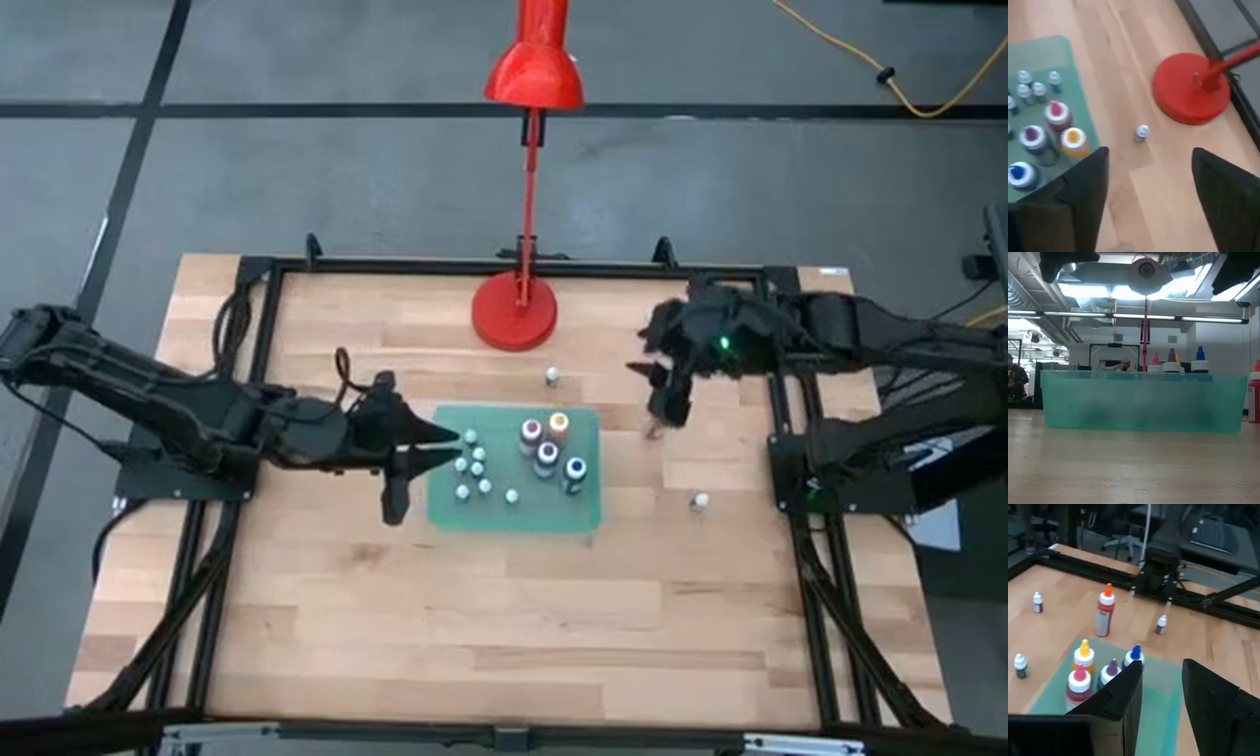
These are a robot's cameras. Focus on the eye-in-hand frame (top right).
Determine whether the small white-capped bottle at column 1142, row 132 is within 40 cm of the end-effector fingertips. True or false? True
